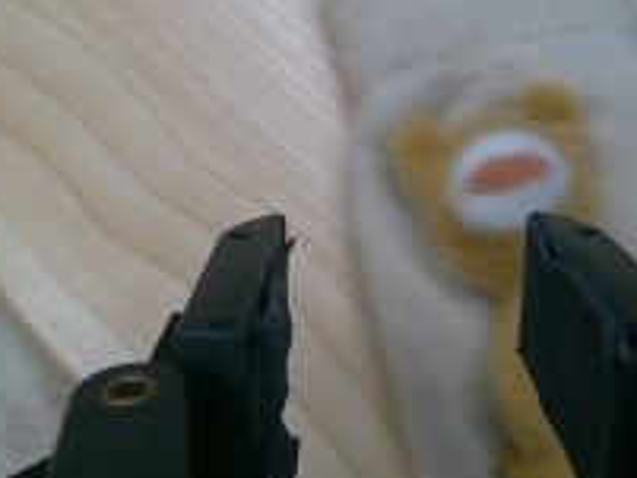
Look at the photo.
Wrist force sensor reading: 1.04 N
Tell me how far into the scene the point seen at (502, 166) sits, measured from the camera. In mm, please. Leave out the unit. 137
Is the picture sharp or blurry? The picture is blurry, with little fine detail visible.
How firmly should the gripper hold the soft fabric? Gently, without pulling or tearing it.
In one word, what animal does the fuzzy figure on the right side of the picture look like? Bear
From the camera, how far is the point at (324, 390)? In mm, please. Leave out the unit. 155
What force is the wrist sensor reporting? 1.04 N
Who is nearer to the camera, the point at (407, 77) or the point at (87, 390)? point at (87, 390)
